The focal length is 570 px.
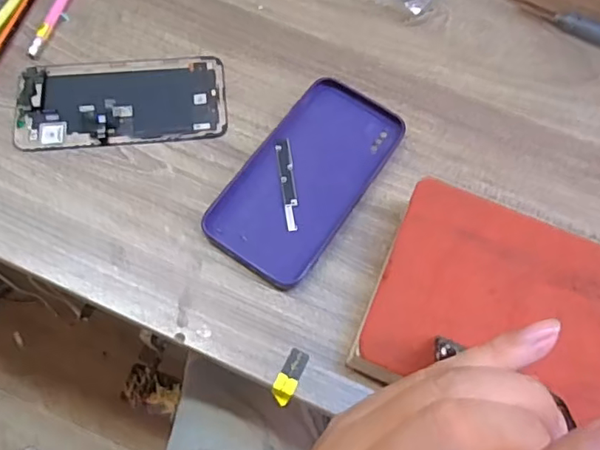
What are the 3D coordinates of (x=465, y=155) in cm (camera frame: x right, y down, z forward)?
(11.4, -4.8, 38.8)

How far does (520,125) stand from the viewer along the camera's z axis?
0.40 meters

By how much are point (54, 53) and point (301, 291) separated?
0.24 metres

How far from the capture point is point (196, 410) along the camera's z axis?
1.638 ft

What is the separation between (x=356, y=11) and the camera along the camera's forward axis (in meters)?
0.43

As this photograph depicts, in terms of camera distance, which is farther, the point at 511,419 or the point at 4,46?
the point at 4,46

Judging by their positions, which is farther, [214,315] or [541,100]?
[541,100]

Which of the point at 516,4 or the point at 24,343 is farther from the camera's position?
the point at 24,343

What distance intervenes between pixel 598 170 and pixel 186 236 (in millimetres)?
282

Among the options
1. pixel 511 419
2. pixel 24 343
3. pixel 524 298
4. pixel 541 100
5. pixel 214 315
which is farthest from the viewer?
pixel 24 343

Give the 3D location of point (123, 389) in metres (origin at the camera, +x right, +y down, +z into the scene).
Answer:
(-0.314, 0.291, 1.022)

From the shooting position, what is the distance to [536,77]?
0.42m

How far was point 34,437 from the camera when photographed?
0.98m

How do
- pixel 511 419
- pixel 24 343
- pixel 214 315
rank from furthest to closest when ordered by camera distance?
pixel 24 343 → pixel 214 315 → pixel 511 419

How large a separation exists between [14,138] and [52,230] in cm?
7.3

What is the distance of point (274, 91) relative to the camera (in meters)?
0.40

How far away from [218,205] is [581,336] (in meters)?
0.22

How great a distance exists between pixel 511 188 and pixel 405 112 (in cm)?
8.9

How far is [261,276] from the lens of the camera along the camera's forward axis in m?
0.34

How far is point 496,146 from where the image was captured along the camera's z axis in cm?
39.3

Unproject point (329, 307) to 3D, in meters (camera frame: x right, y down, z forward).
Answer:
(0.018, 0.049, 0.343)

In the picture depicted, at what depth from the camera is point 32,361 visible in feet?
3.40

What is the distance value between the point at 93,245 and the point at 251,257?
97 millimetres
